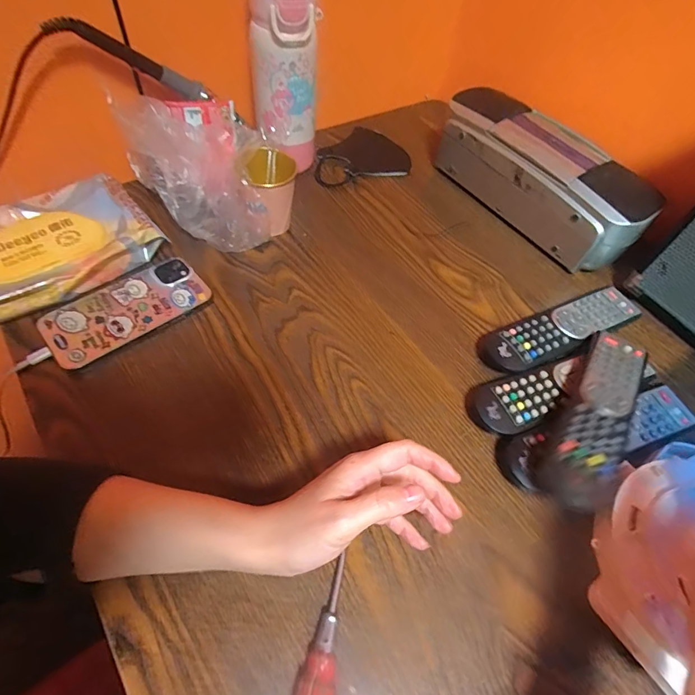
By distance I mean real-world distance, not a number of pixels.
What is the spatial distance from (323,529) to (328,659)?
0.094 meters

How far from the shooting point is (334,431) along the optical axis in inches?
14.62

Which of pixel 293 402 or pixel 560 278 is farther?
pixel 560 278

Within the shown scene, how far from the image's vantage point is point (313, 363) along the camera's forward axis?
0.405 metres

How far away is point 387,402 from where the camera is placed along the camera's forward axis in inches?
15.41

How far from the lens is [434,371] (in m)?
0.415

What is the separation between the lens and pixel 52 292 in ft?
1.295

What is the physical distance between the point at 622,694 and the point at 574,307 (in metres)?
0.327

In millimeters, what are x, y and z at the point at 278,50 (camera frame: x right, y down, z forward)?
(-72, -310, 440)

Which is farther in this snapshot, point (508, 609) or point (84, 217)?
point (84, 217)

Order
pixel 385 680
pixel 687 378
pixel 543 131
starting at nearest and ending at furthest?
pixel 385 680
pixel 687 378
pixel 543 131

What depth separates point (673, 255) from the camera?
434 mm

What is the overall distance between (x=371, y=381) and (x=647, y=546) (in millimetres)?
236

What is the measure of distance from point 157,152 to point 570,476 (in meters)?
0.497

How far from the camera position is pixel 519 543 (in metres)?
0.329

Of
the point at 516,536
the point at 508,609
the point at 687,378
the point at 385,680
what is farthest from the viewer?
the point at 687,378

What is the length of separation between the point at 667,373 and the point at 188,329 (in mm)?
490

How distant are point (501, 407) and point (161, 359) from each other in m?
0.314

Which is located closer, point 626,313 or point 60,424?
point 60,424

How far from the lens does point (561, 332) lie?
426mm

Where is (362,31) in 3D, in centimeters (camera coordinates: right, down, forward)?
(1.9, -41.3, 55.1)

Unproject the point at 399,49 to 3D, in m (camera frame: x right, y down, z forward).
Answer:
(0.076, -0.438, 0.621)

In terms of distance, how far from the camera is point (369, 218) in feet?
1.791
